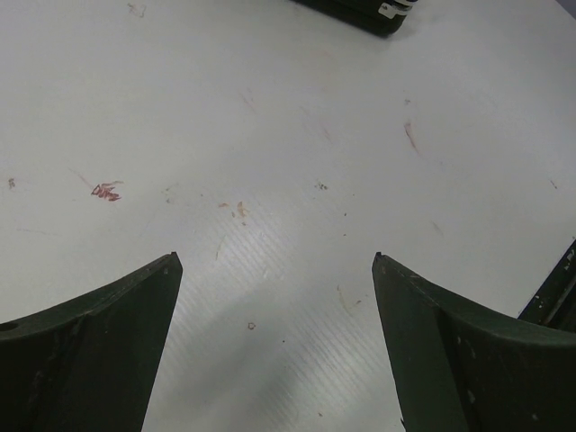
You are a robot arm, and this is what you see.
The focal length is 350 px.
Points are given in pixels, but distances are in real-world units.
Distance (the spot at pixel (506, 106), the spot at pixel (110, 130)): 34.7 cm.
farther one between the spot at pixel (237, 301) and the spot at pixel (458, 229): The spot at pixel (458, 229).
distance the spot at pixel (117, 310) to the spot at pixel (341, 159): 20.0 cm.
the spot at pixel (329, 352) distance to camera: 21.0 cm.
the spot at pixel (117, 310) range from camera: 9.7 cm.
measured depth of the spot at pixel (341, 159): 26.3 cm.
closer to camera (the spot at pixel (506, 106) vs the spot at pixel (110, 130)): The spot at pixel (110, 130).
